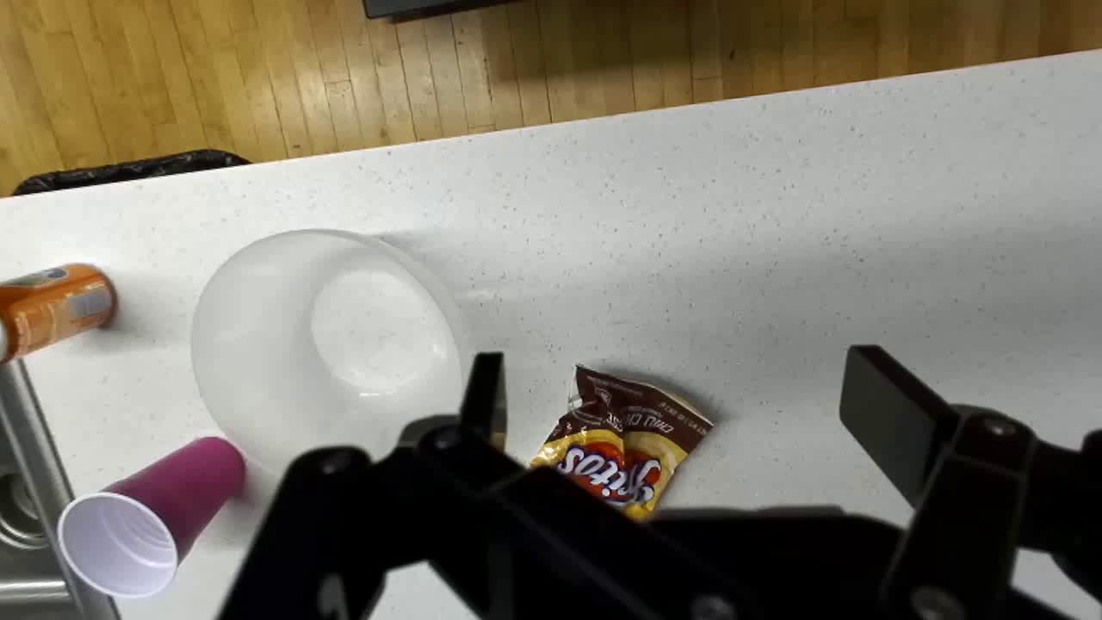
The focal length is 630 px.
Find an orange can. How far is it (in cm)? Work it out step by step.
Position in the image: (59, 306)
Opposite edges: (40, 271), (62, 340)
Size in the image = √((62 − 40)² + (340 − 271)²) = 72 px
Real size ≈ 5.7 cm
Distance = focal length × real size ÷ size in the image = 630 × 5.7 ÷ 72 = 49.9 cm
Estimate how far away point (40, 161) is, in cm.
147.6
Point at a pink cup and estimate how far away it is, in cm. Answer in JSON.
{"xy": [185, 486], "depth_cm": 50.1}
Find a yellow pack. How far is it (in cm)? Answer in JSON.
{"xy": [625, 434], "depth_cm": 50.7}
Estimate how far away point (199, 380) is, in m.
0.454
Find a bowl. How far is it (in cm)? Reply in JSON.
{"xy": [327, 336], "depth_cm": 53.2}
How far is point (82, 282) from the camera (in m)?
0.513
